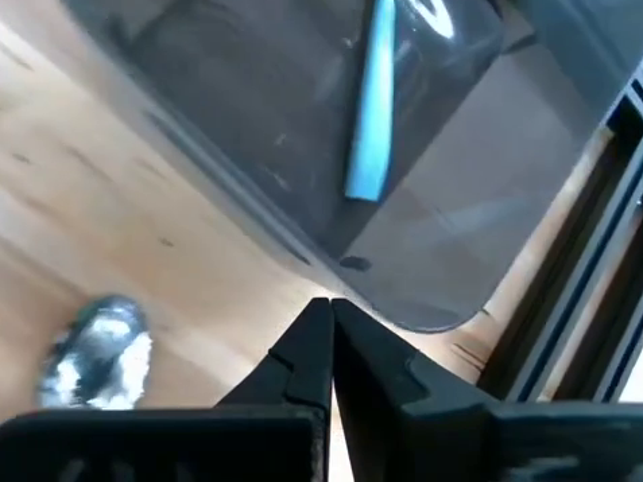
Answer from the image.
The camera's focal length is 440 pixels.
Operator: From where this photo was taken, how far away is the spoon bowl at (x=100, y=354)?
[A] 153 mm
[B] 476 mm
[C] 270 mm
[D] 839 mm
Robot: [A] 153 mm
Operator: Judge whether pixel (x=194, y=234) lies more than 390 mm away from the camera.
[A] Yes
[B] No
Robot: [B] No
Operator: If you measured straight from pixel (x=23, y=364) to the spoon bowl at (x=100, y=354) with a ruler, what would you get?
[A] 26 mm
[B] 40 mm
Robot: [A] 26 mm
